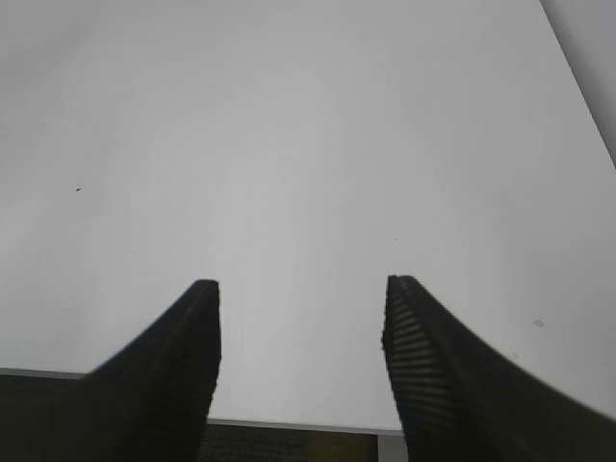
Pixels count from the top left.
Query: Compare the depth of the spot at x=301, y=131 and the spot at x=174, y=406; which is closer to the camera?
Result: the spot at x=174, y=406
Query: Compare the depth of the spot at x=539, y=71 and the spot at x=464, y=253; which is closer to the camera?
Result: the spot at x=464, y=253
Query: Find the distance between the spot at x=113, y=141 and the camera.
Result: 18.5 inches
Query: Find the real distance, not the image one, between the spot at x=301, y=131 and the spot at x=539, y=71.
Result: 11.9 inches
Query: dist the spot at x=273, y=235 to the spot at x=464, y=253?
Result: 6.5 inches
Query: From the camera, how far is the spot at x=273, y=235?
Result: 16.3 inches
Query: Need depth of the spot at x=39, y=218 from the camera.
Result: 16.3 inches
